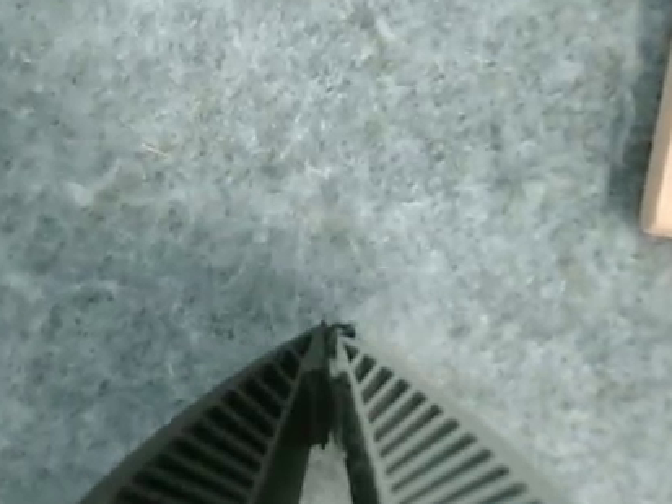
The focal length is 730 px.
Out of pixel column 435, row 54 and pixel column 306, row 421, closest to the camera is pixel column 306, row 421.
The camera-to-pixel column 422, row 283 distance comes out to 5.3 inches.
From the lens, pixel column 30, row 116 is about 5.7 inches away.
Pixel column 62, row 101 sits 5.7 inches from the camera.
